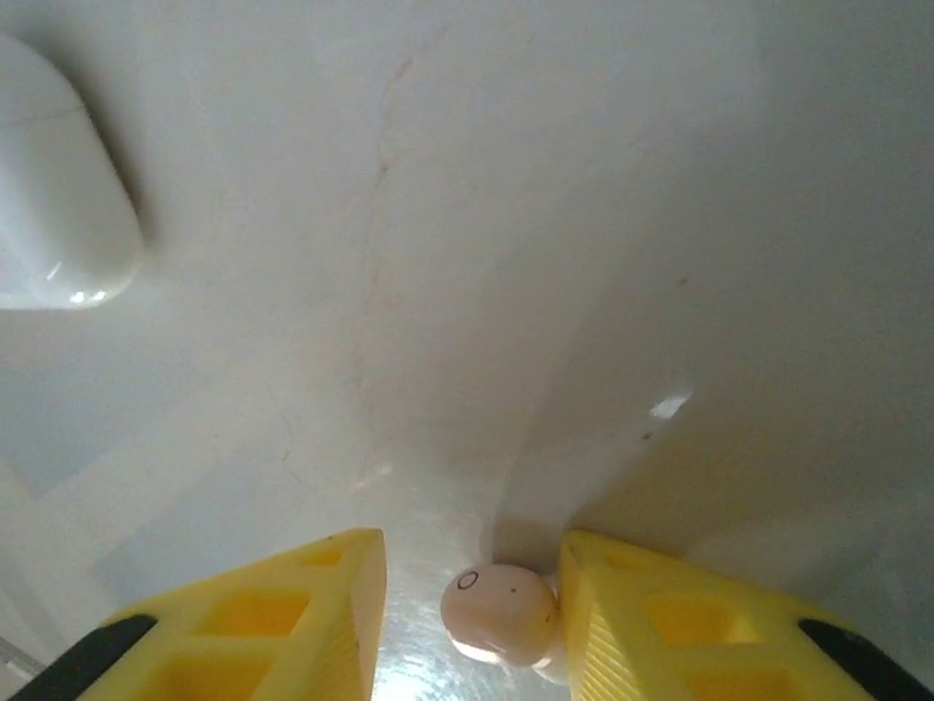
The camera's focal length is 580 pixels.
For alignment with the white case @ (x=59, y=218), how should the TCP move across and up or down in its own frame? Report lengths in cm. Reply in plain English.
To line the gripper up with the white case @ (x=59, y=218) in its own frame, it should move 6.4 cm to the left and 5.1 cm up.
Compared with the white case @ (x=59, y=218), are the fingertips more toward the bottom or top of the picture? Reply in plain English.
The fingertips are nearer the bottom of the picture than the white case @ (x=59, y=218).
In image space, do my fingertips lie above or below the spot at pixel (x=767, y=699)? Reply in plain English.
The fingertips appear above the spot at pixel (x=767, y=699) in the frame.
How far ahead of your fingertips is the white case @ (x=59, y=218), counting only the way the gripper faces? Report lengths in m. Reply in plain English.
Along where the gripper points, the separation between its tips and the white case @ (x=59, y=218) is 0.018 m.
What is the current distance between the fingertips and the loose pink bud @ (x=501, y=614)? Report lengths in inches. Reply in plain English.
The straight-line distance between the gripper tips and the loose pink bud @ (x=501, y=614) is 0.4 in.
